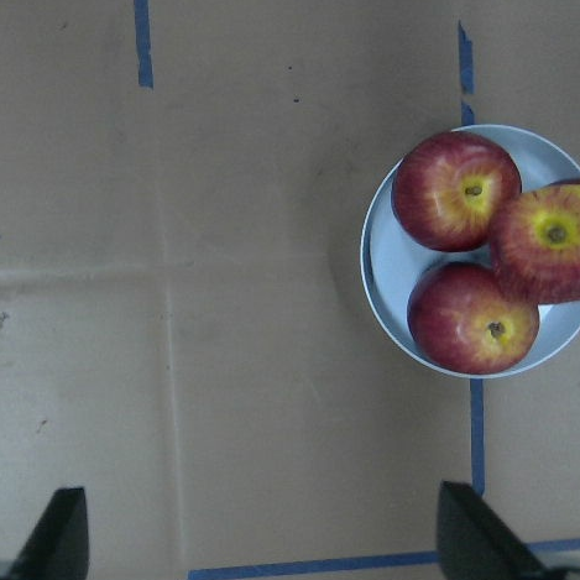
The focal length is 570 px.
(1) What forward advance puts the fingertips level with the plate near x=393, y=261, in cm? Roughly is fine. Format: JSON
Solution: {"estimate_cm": 27}
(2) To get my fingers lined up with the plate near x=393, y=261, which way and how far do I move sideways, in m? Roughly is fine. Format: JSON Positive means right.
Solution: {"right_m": 0.12}
